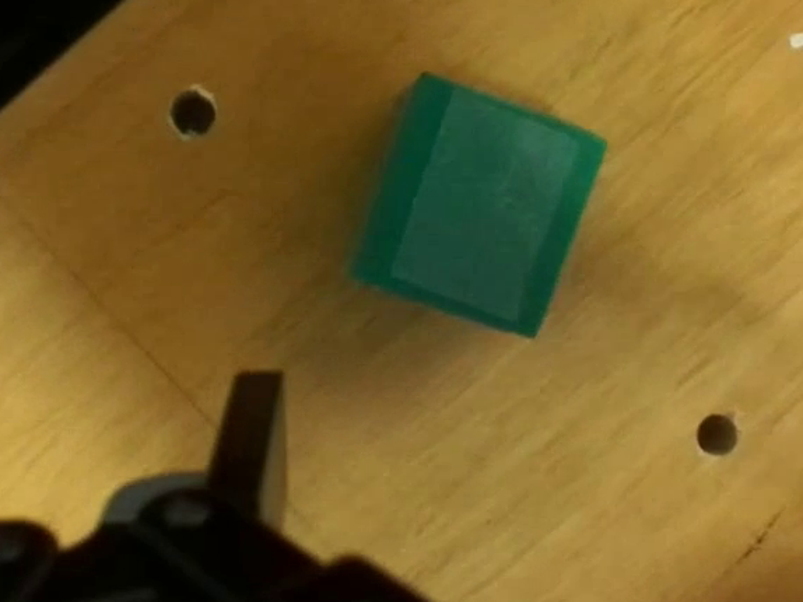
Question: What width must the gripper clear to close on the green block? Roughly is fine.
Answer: Approximately 0.04 m.

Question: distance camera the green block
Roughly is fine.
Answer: Approximately 0.19 m.

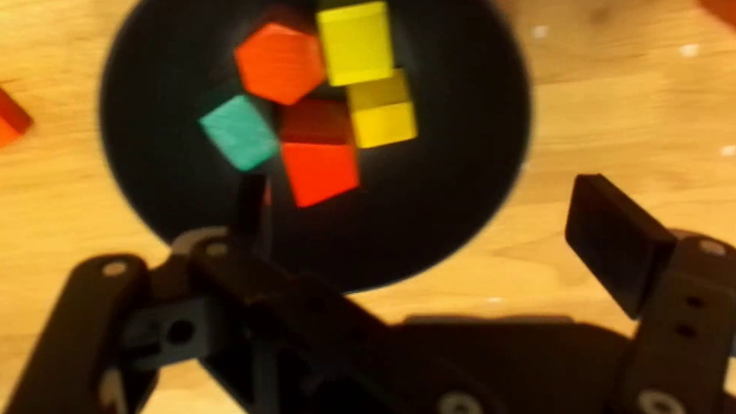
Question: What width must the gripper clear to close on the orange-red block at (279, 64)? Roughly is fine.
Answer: Approximately 0.04 m.

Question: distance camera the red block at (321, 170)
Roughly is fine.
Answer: Approximately 0.25 m.

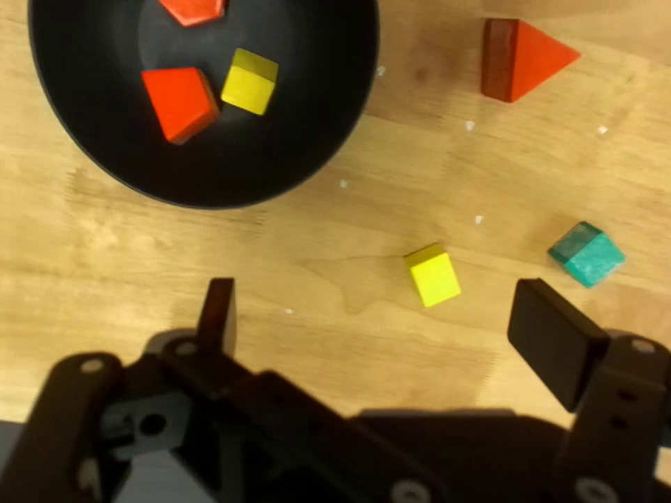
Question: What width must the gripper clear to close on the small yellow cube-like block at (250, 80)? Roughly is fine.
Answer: Approximately 0.03 m.

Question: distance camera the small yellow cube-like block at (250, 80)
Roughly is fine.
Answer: Approximately 0.31 m.

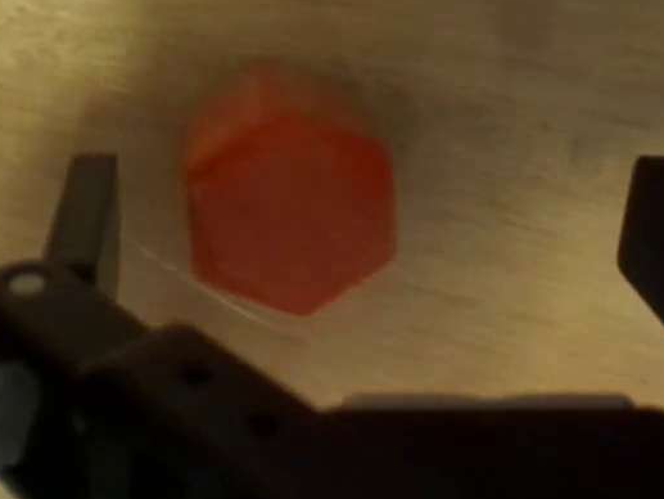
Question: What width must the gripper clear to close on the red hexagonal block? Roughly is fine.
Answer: Approximately 0.03 m.

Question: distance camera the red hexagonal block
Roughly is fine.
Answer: Approximately 0.15 m.

